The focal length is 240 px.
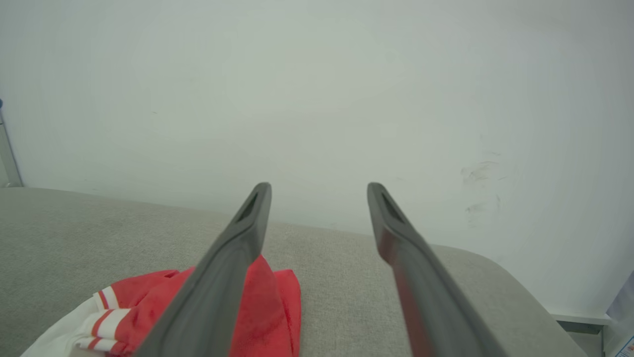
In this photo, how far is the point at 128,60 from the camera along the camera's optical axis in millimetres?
580

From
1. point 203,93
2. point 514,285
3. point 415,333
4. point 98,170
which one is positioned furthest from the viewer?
point 98,170

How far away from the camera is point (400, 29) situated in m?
0.513

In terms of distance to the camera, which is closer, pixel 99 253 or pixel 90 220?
pixel 99 253

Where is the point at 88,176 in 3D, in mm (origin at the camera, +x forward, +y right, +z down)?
(695, -685, 3)

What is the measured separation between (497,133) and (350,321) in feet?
1.812

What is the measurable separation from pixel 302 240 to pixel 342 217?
254 millimetres

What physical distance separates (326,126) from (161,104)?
425 mm

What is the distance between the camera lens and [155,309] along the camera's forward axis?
0.173m

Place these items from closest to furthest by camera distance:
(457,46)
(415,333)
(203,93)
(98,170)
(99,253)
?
1. (415,333)
2. (99,253)
3. (457,46)
4. (203,93)
5. (98,170)

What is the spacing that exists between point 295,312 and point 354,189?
1.373ft

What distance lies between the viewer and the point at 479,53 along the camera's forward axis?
1.687 feet

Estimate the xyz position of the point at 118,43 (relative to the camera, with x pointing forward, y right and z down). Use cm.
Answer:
(57.0, -49.0, -32.8)

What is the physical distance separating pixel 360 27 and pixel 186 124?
0.481 meters

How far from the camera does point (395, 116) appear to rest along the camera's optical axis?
0.567 m

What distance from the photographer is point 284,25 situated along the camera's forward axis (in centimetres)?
52.9

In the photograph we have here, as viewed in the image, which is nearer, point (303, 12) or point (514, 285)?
point (514, 285)

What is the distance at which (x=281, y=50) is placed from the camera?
0.545m

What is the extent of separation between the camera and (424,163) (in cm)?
59.4

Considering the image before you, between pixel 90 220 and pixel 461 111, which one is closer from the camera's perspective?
pixel 90 220

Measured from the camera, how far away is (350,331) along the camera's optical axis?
262 millimetres

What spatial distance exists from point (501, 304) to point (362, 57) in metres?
0.523

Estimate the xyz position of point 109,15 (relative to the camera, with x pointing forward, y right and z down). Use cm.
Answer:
(55.2, -50.1, -38.9)
